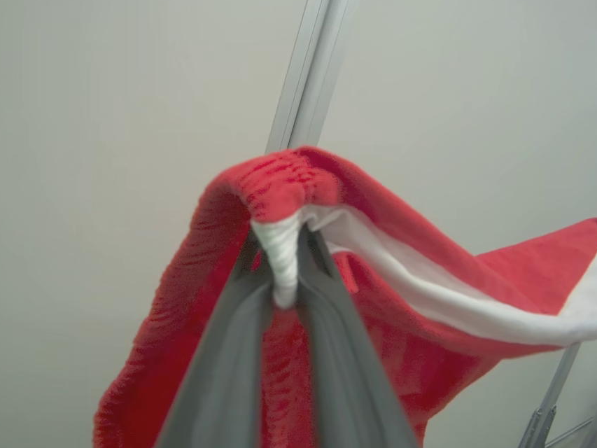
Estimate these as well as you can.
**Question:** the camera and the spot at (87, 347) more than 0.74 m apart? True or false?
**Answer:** false

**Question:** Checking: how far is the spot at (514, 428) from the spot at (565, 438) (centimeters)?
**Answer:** roughly 26.0 cm

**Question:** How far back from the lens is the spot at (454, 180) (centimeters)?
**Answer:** roughly 56.9 cm

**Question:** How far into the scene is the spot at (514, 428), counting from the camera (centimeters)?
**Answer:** roughly 94.8 cm

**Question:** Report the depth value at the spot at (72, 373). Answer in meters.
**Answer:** roughly 0.366 m

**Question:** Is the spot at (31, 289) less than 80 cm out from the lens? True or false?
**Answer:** true

